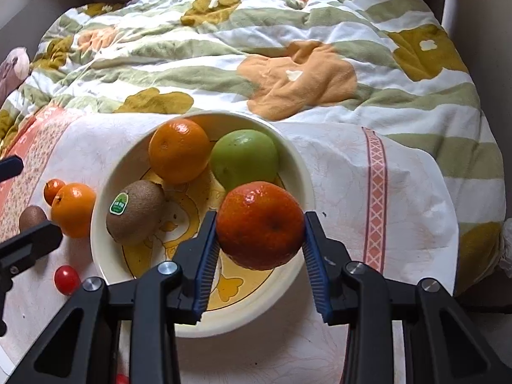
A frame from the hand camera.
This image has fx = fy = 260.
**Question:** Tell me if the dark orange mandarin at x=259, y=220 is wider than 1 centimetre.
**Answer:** Yes.

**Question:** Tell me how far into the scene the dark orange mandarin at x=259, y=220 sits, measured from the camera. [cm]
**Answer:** 9.6

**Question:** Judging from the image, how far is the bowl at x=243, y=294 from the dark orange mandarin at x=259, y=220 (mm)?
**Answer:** 110

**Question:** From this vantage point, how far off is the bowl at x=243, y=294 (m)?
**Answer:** 0.172

